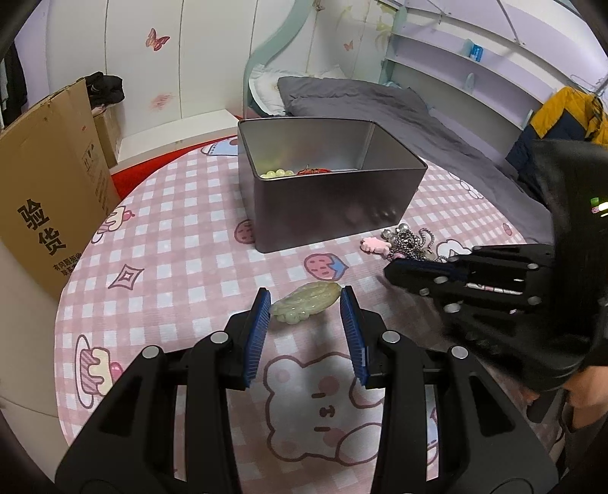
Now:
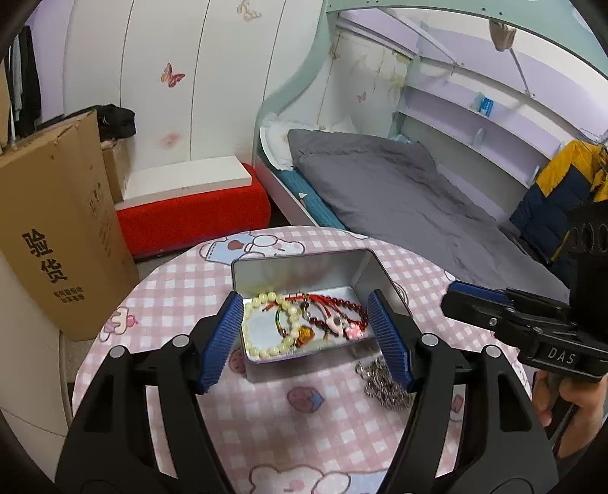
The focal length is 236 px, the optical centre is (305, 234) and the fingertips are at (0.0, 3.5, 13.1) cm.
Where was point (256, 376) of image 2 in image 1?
[266, 245]
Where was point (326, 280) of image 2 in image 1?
[332, 159]
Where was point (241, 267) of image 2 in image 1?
[248, 127]
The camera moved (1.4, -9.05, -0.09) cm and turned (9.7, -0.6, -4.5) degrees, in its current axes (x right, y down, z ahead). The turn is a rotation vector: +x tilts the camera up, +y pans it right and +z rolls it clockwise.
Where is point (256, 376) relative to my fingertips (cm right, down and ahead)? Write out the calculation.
Match in image 1: (266, 245)
Lens distortion: too large to triangulate
Depth by eye: about 15.8 cm
Right of the camera: about -3.9 cm
Down from the camera: about 11.2 cm
Offset = (right, down, depth) - fingertips = (-3.9, 11.2, 15.8) - (0.0, 3.5, 13.1) = (-3.9, 7.7, 2.7) cm
Between the fingers? no
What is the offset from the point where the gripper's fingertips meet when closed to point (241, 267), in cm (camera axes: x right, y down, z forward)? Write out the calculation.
Match in image 1: (248, 127)
Lens distortion: too large to triangulate
Depth by eye: about 20.0 cm
Right of the camera: about -5.7 cm
Down from the camera: about 2.9 cm
Offset = (right, down, depth) - fingertips = (-5.7, 2.9, 20.0) - (0.0, 3.5, 13.1) = (-5.7, -0.6, 6.9) cm
Between the fingers? no
